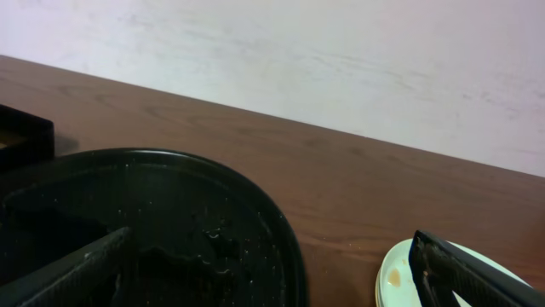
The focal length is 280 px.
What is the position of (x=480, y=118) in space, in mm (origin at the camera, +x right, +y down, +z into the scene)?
(422, -68, 548)

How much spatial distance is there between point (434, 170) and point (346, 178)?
22.9 centimetres

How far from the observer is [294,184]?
44.6 centimetres

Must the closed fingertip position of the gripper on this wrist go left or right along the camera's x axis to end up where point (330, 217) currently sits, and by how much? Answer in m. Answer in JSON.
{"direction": "right", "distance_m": 0.084}

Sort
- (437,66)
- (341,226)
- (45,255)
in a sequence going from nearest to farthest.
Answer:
(45,255), (341,226), (437,66)

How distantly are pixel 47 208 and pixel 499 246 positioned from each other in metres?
0.582

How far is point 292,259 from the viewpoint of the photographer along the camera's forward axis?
0.297 metres

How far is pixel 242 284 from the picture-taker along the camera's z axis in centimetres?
27.6

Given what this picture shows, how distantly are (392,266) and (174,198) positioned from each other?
0.276m

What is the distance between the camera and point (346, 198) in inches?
17.00

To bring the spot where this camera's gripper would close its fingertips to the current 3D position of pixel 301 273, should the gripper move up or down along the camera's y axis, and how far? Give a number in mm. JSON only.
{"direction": "down", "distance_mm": 90}

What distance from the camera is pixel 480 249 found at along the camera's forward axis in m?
0.374

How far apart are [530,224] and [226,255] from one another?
1.613 ft

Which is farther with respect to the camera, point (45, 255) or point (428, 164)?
point (428, 164)

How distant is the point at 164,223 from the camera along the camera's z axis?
0.324 meters

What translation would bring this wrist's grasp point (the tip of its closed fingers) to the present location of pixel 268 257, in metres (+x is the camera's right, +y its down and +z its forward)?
(-0.001, 0.081, 0.209)

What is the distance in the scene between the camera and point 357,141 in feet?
2.049

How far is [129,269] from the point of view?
0.092 m

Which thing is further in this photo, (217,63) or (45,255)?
(217,63)

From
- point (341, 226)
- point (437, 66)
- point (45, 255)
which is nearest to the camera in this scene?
point (45, 255)

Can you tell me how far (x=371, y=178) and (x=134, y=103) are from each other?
527mm

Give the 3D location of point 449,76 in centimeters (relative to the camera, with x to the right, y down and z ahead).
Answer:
(34.4, -14.6, 52.5)

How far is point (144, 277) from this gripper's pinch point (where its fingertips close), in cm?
22.4

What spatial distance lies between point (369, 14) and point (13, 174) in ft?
1.918

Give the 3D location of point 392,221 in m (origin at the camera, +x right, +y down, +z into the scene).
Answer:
(0.176, 0.099, 0.398)

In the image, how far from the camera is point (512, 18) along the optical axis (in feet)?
1.523

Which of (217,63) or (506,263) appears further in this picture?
(217,63)
